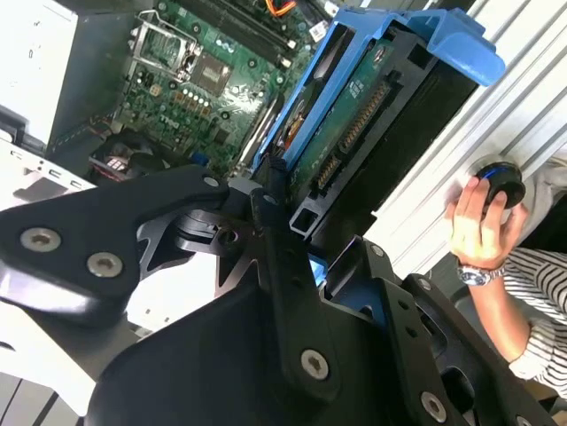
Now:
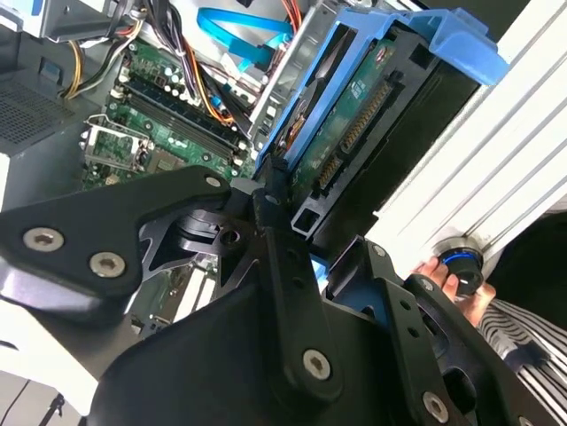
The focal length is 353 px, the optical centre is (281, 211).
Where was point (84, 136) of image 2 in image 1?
[134, 33]
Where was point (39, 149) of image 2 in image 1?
[99, 24]
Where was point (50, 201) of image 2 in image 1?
on the gripper
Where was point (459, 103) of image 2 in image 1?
on the gripper
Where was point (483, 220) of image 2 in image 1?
[522, 135]
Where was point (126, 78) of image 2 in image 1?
out of view
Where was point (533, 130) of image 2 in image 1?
out of view
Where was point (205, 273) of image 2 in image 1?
hidden
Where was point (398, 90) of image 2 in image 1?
moved
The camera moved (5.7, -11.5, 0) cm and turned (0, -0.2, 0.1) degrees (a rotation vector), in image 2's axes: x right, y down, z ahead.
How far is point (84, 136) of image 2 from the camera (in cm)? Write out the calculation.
Same point in image 1: (134, 33)
Lens distortion: small
With the camera's turn undone = (134, 33) rotated by (0, 0.2, -0.1) degrees = (135, 34)
Disparity in y = 34 − 136 = -102 px
Pixels from centre = 34 − 211 = -177 px
Depth = (focal length × move down − pixels from centre × move ahead) ÷ disparity = (353 × (-11.5) − (-177) × 0) ÷ (-102) = (-4059.5 − 0) ÷ (-102) = -4059.5 ÷ (-102) = 39.8 cm
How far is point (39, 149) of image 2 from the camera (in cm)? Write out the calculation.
Same point in image 1: (99, 24)
Lens distortion: small
With the camera's turn undone = (99, 24) rotated by (0, 0.2, -0.1) degrees = (100, 25)
Disparity in y = 25 − 149 = -124 px
Pixels from centre = 25 − 211 = -186 px
Depth = (focal length × move down − pixels from centre × move ahead) ÷ disparity = (353 × (-11.5) − (-186) × 0) ÷ (-124) = (-4059.5 − 0) ÷ (-124) = -4059.5 ÷ (-124) = 32.7 cm
